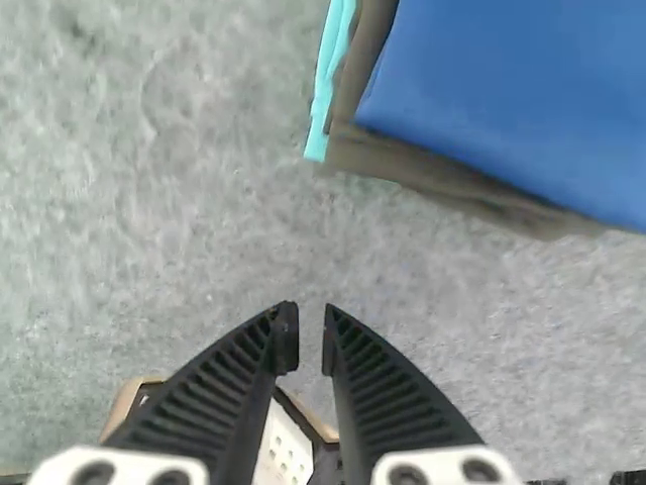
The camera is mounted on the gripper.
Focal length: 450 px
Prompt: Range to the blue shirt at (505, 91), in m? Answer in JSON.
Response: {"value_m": 0.150}

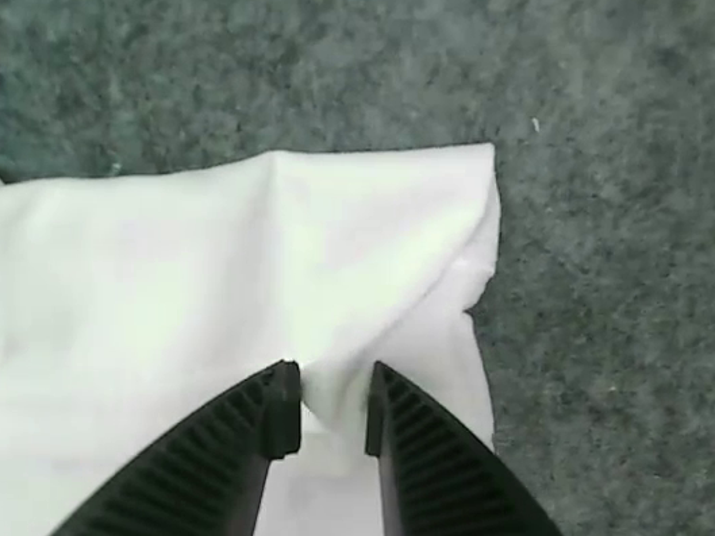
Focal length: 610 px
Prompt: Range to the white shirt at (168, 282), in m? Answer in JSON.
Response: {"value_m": 0.123}

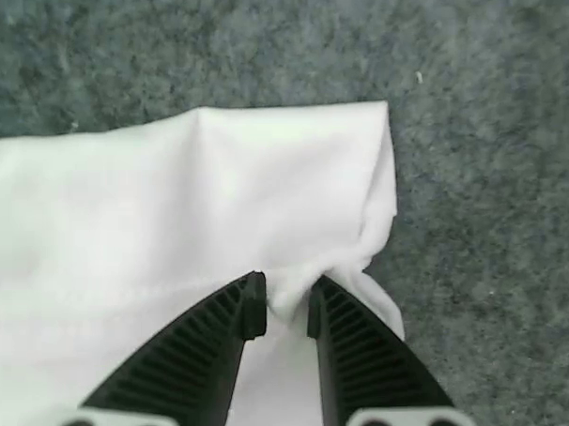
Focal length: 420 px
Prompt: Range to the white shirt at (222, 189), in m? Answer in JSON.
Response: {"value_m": 0.118}

